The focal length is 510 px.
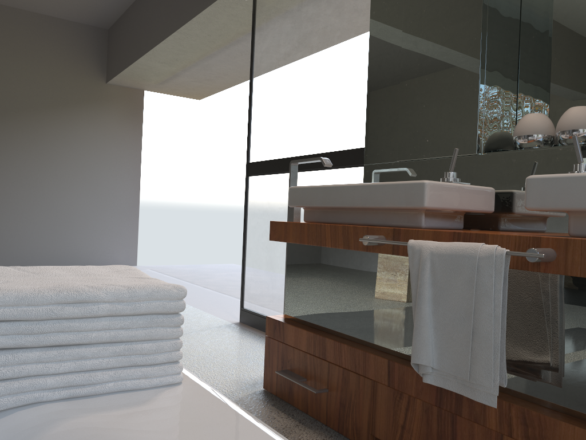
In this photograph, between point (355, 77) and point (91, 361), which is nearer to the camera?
point (91, 361)

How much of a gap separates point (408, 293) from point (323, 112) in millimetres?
3893

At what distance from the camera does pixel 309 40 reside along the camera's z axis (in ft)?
29.5

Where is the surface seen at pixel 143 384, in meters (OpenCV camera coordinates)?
(-0.19, 0.21, 0.63)

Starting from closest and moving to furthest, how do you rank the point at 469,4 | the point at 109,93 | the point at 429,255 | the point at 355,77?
the point at 429,255 < the point at 469,4 < the point at 355,77 < the point at 109,93

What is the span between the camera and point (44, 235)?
6064mm

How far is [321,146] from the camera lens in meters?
5.21

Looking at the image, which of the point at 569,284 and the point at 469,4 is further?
the point at 469,4

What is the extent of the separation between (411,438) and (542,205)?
75 centimetres

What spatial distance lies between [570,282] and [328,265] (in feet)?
2.91

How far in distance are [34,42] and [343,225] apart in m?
5.69

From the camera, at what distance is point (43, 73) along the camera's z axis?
6.02 meters

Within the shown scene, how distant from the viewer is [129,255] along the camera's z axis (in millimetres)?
6636

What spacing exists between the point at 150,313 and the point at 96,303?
68 mm

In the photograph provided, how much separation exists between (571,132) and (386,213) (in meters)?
0.63

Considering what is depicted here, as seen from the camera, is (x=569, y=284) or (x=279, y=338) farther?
(x=279, y=338)

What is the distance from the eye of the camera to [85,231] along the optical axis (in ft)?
20.7

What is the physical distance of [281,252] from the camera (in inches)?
217

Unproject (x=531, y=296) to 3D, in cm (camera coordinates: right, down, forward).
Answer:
(58, 20, 123)

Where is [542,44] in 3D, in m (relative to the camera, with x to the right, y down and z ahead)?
(0.93, -0.63, 1.89)

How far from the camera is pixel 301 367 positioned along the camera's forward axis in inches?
75.4

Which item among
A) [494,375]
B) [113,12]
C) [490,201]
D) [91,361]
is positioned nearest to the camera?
[91,361]

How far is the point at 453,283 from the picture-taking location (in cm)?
125
